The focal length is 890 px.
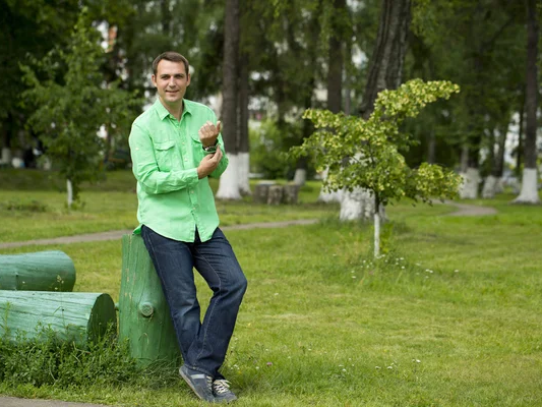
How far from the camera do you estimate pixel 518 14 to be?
109 ft

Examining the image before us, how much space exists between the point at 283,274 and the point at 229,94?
1646 centimetres

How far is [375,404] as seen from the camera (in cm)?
542

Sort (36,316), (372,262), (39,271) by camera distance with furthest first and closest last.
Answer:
(372,262)
(39,271)
(36,316)

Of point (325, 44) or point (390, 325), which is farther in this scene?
point (325, 44)

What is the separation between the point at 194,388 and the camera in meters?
5.24

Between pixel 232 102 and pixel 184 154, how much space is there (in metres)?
22.4

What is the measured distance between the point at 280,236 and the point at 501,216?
28.2 ft

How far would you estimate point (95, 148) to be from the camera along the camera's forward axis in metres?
20.9

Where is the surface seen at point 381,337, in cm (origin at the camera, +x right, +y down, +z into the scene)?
(99, 120, 796)

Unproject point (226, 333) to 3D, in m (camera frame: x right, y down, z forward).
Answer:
(-0.27, 0.78, 5.35)

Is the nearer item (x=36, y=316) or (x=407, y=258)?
(x=36, y=316)

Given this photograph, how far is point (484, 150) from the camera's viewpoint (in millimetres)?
44199

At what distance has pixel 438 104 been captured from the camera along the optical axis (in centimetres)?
3969

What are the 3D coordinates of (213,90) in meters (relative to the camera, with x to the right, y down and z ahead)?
(-2.57, -5.03, 39.46)

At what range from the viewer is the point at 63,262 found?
7505 millimetres

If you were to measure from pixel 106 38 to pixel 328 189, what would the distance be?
104 feet

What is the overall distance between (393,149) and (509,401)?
6304mm

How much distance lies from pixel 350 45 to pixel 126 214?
325 inches

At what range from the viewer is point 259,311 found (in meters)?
9.12

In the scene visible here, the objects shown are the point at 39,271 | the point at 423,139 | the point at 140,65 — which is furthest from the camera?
the point at 423,139

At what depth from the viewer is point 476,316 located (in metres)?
9.13

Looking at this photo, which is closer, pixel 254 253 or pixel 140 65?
pixel 254 253
